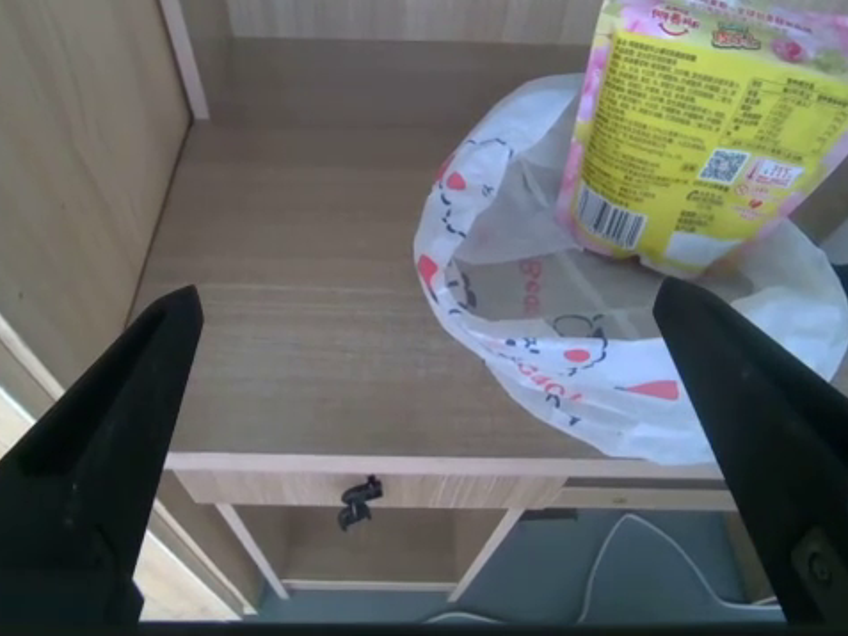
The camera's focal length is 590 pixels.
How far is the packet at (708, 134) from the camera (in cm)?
36.3
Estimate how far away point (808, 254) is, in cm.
39.6
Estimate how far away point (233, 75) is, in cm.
58.5
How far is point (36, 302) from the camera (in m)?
0.31
